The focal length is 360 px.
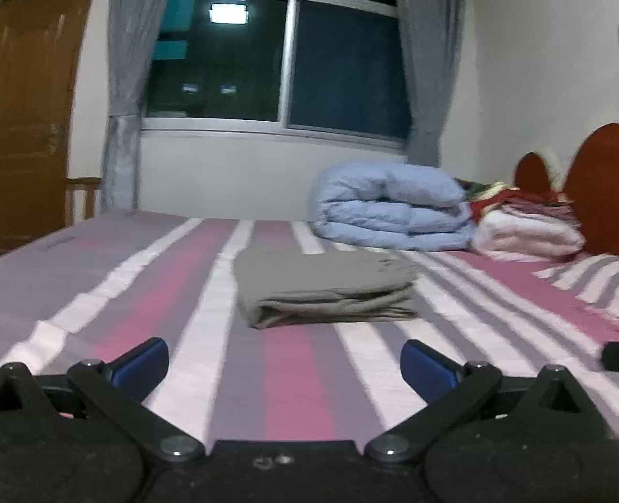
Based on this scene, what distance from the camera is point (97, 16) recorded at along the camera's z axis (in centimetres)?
147.7

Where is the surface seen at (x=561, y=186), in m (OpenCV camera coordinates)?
(1.113, -0.290, 1.279)

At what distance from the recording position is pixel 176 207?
183.0 cm

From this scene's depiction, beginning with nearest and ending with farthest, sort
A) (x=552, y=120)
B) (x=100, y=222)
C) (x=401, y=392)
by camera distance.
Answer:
(x=401, y=392) < (x=100, y=222) < (x=552, y=120)

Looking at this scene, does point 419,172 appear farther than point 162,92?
No

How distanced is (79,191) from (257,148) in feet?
3.377

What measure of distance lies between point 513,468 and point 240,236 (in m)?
1.053

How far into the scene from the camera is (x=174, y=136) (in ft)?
5.819

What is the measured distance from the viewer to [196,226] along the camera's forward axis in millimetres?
1188

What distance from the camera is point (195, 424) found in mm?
254

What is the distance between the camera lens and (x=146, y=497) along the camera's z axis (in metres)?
0.042

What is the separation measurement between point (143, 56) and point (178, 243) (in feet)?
4.210

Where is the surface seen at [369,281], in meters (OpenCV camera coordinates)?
(0.091, 0.045, 0.539)

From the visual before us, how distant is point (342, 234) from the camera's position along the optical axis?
1.084 m

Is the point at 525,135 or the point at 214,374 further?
the point at 525,135

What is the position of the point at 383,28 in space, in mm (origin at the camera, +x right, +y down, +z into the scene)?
(481, -1379, 1886)

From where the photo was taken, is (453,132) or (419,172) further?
(453,132)

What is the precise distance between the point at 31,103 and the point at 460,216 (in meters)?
2.262

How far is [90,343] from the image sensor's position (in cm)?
36.0

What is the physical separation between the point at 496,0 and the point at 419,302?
2.138m

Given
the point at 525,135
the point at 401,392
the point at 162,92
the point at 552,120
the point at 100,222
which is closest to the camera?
the point at 401,392

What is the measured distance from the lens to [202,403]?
287 mm

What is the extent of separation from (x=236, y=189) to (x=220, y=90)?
0.580 m
